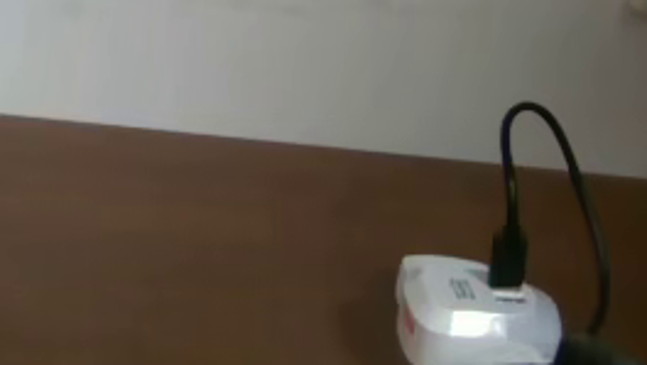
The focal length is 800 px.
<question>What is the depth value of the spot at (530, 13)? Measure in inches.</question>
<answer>24.7 in</answer>
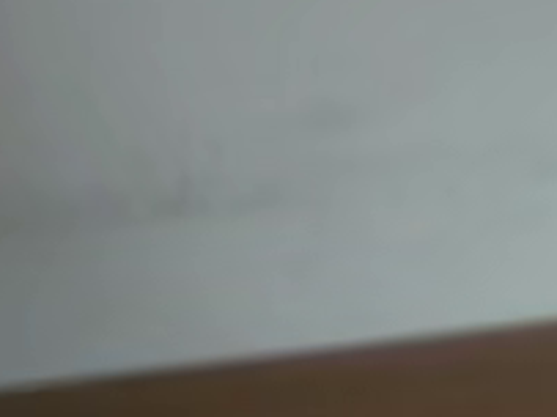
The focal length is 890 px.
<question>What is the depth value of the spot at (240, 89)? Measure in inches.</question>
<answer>24.0 in</answer>
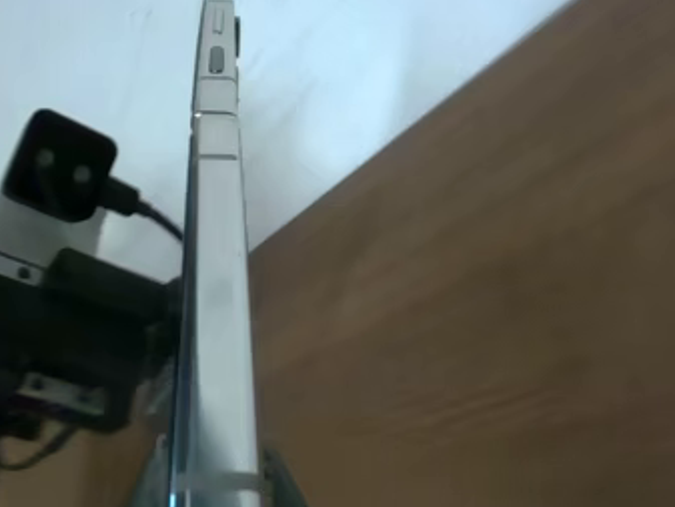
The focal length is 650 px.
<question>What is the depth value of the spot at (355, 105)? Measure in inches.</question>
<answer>20.4 in</answer>
